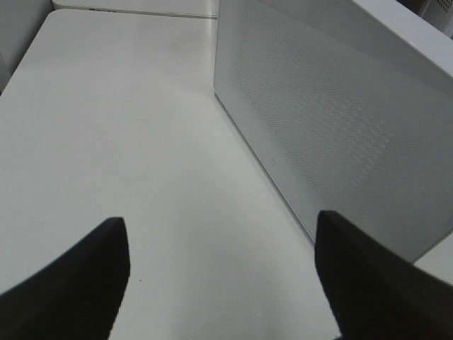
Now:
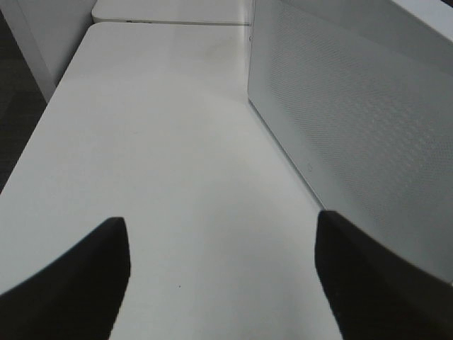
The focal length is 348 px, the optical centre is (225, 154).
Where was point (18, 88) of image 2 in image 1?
out of view
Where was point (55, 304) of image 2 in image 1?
on the gripper
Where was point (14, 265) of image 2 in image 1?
out of view
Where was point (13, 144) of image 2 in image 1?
out of view
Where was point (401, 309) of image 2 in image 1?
on the gripper
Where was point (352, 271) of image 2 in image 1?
on the gripper
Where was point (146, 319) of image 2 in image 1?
hidden
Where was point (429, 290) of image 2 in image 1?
on the gripper
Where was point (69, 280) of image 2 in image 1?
on the gripper
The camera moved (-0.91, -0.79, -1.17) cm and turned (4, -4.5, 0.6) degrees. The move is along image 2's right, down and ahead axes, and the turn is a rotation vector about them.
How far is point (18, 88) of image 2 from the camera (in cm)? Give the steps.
Same point in image 1: out of view, so can't triangulate
Depth by eye ≈ 174.6 cm
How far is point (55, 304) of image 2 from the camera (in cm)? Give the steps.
Same point in image 1: it moves with the camera, so can't triangulate
Depth by eye ≈ 7.2 cm
